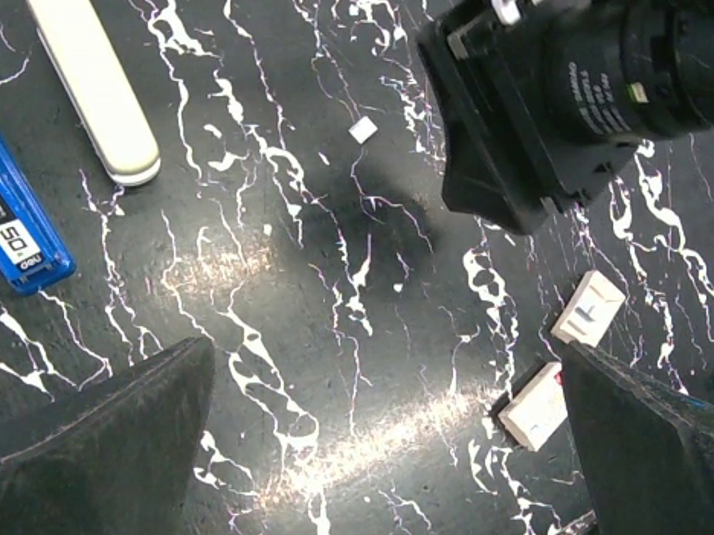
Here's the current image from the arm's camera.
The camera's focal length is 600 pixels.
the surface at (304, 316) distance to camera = 15 inches
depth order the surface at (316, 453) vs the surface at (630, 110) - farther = The surface at (316, 453)
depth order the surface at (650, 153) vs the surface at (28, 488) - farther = The surface at (650, 153)
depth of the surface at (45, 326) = 13 inches
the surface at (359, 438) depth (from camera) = 14 inches
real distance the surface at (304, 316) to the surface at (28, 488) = 11 inches
